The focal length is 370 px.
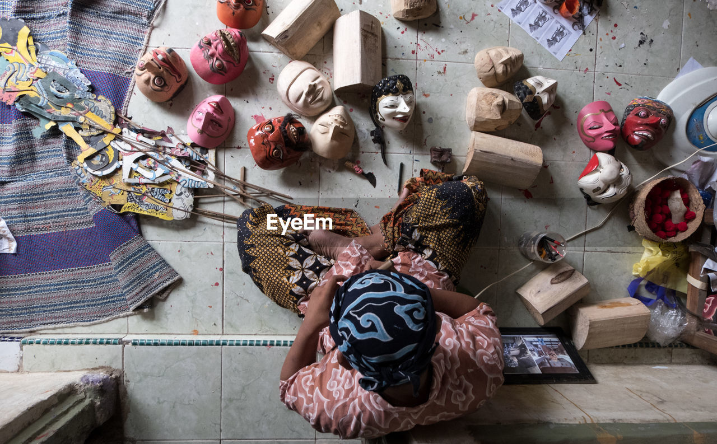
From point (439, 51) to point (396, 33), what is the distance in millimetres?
299

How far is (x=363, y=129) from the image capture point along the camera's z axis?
2.39 meters

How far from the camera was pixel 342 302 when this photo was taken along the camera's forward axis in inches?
45.9

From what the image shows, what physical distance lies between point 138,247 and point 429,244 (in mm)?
1772

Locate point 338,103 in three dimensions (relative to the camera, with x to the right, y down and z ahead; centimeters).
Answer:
(-13, -76, 238)

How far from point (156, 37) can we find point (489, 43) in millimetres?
2110

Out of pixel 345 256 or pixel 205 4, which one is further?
pixel 205 4

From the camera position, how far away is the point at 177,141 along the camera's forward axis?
2.32 meters

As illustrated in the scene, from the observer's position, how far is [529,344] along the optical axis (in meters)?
2.43

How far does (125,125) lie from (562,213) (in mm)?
2872

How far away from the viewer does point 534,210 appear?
8.15 ft

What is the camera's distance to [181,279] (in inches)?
93.4

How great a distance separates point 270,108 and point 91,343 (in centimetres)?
182

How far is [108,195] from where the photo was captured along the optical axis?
225cm

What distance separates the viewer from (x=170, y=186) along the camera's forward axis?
230cm

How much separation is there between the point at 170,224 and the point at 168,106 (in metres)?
0.74

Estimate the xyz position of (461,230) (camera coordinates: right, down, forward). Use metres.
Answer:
(0.53, 0.04, 1.92)

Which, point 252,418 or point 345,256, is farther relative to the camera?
point 252,418

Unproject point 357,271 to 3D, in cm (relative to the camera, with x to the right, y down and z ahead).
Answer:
(-1, 25, 188)

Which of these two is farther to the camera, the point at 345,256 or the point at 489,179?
the point at 489,179

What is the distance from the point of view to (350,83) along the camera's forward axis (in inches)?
87.4
